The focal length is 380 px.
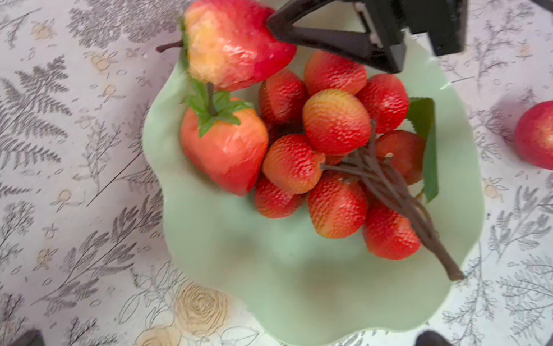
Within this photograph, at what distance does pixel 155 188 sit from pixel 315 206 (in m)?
0.12

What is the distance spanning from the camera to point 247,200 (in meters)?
0.28

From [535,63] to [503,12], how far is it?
57 millimetres

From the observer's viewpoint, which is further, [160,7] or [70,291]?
[160,7]

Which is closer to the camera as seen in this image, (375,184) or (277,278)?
(375,184)

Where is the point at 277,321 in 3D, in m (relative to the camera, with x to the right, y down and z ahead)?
(-0.001, 0.077, 0.224)

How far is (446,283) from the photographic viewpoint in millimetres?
243

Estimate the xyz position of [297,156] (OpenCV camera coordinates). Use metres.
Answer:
(0.011, -0.010, 0.236)

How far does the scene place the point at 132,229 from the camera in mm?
271

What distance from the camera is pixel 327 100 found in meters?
0.22

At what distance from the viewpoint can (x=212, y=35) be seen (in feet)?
0.64

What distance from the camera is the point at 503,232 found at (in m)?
0.33

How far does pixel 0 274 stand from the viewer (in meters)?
0.25

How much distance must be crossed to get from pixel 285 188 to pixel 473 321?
0.17 meters

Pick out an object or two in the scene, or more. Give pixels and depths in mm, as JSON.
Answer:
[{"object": "fruit bowl", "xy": [293, 283], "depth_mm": 258}]

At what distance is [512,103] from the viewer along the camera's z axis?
0.36 metres

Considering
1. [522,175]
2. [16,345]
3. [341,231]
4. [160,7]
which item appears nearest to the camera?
[16,345]

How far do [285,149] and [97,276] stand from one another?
154 mm
